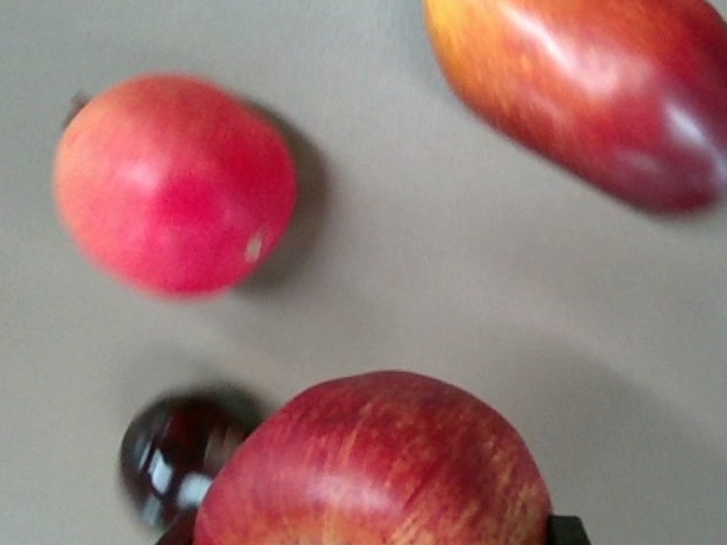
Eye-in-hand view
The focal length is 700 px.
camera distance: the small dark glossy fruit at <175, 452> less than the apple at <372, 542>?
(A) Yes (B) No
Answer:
(B)
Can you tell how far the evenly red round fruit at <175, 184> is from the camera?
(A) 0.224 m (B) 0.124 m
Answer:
(A)
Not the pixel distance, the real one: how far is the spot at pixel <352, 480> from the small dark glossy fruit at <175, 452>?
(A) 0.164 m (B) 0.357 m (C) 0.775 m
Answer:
(A)
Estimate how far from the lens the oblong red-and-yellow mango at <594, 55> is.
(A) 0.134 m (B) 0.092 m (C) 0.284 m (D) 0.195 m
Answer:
(D)
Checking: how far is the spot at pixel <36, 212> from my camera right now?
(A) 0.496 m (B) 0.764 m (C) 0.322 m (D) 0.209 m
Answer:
(C)
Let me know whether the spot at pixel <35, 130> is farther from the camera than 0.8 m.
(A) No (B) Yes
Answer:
(A)
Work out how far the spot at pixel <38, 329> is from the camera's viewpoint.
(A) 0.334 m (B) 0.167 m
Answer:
(A)
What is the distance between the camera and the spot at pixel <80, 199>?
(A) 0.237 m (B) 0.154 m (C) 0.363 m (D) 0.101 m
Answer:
(A)
